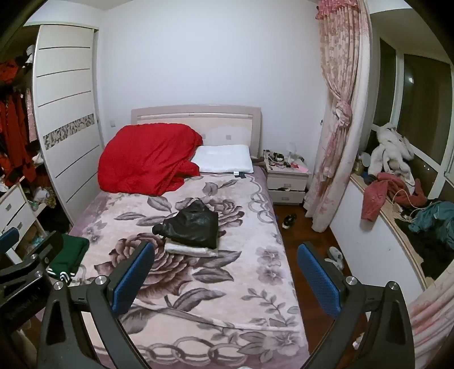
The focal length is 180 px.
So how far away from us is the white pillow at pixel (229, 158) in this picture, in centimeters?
It's 158.5 centimeters away.
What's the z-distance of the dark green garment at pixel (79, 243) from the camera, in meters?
It's roughly 0.736 meters from the lens.
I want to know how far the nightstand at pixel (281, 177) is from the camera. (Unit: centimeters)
That's 165.5 centimeters.
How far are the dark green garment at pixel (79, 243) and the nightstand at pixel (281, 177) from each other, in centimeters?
Roughly 174.8 centimeters in a straight line.
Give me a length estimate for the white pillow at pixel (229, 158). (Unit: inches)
I'd guess 21.3 inches.
